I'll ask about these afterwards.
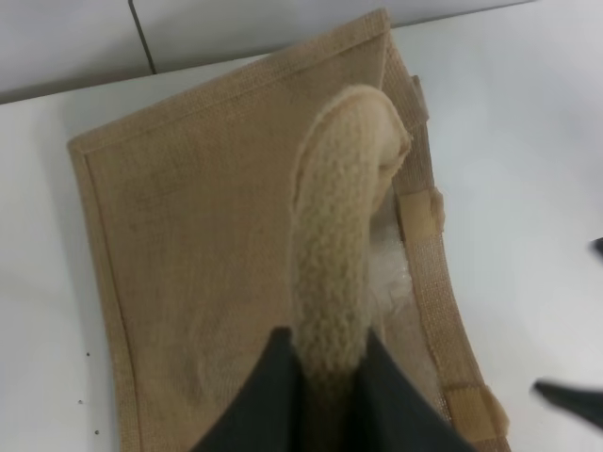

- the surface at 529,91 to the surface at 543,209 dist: 89 mm.
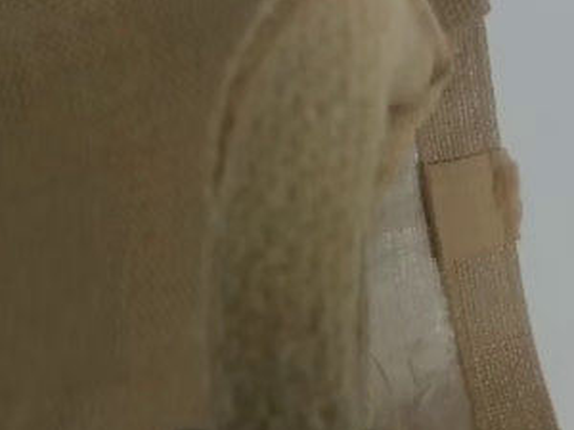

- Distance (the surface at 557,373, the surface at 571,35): 121 mm.
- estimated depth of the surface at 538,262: 401 mm.
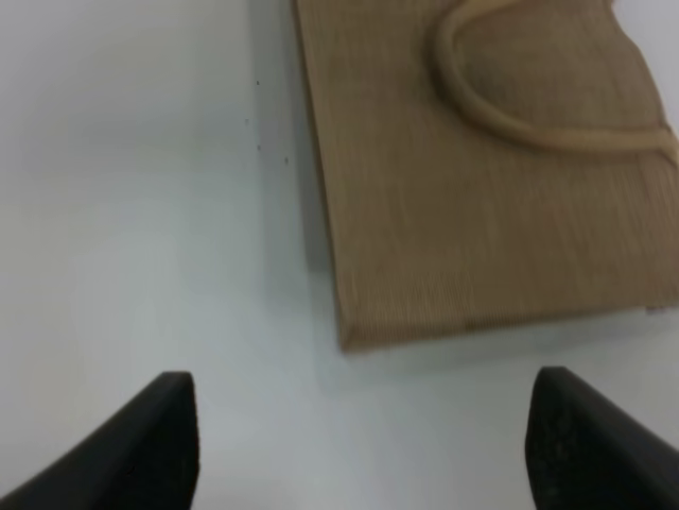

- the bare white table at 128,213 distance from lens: 443 mm.
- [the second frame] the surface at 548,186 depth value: 407 mm.
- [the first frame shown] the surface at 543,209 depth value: 409 mm.
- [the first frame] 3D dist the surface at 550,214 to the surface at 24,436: 401 mm.
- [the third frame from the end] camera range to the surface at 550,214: 409 mm.
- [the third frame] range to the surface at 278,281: 431 mm.
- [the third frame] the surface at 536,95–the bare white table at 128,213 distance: 292 mm.
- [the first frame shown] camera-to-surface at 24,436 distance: 402 mm.
